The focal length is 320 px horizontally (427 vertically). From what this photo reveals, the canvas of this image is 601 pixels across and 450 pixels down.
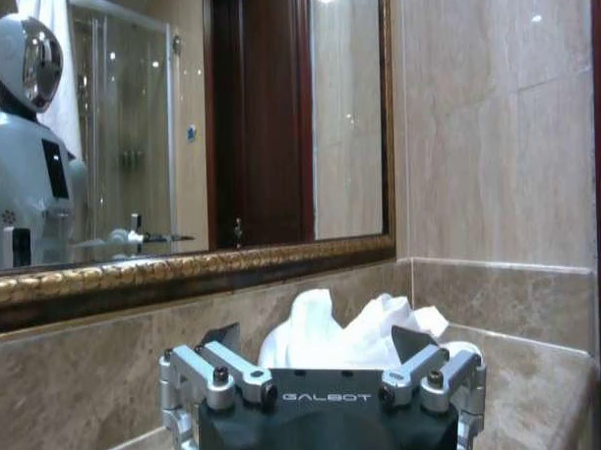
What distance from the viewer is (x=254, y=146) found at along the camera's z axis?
152.0cm

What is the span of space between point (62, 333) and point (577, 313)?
841mm

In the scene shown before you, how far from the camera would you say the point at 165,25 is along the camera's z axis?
2.038m

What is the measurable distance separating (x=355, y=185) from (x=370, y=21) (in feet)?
1.218

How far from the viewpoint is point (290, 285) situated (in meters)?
0.572

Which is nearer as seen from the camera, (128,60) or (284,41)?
(284,41)

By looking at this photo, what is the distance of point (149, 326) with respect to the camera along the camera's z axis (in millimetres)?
409

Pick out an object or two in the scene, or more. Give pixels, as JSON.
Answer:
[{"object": "towel", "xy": [355, 327]}]

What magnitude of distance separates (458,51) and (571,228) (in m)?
0.394

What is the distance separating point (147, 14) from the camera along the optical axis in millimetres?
2128

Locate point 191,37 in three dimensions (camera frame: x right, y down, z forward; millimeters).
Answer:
(-621, -800, 1818)

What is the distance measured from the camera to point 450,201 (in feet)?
2.641

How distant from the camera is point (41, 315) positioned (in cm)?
33.2

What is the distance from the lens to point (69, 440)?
350 millimetres

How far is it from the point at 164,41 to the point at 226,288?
6.551ft

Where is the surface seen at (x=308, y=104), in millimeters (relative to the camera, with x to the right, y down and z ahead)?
(27, -318, 1127)

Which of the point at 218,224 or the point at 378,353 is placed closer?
the point at 378,353
